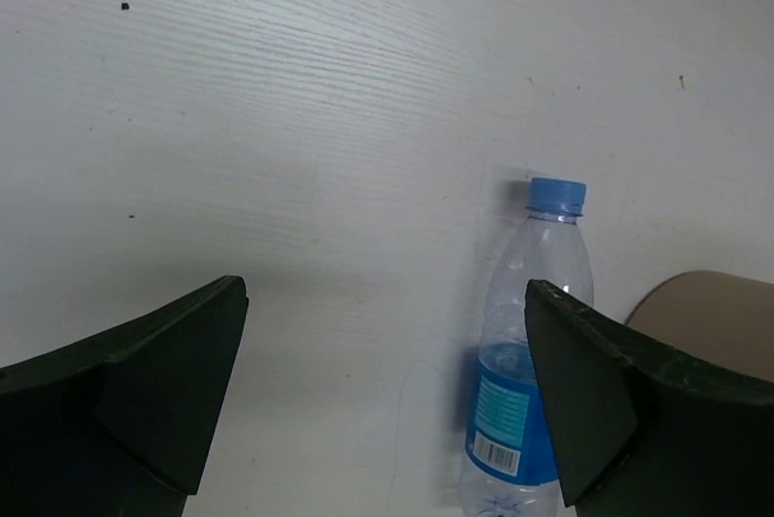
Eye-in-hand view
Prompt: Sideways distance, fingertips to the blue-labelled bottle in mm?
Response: 70 right

